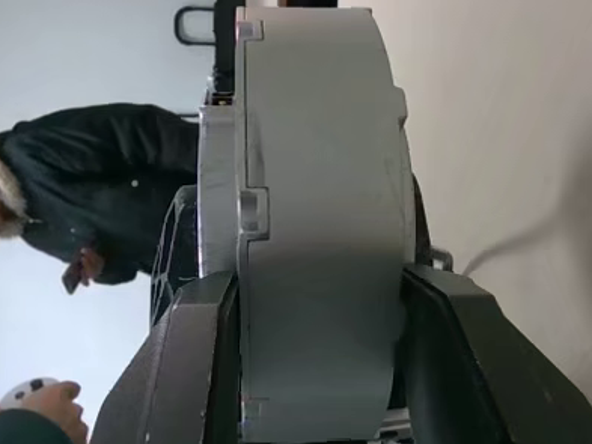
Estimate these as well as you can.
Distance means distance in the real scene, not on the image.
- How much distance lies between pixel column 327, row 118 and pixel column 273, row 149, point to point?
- 1.1 centimetres
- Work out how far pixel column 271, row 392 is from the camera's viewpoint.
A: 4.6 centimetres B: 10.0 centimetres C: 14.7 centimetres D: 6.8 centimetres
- B
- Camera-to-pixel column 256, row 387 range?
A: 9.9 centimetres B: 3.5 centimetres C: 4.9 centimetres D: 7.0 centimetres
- A
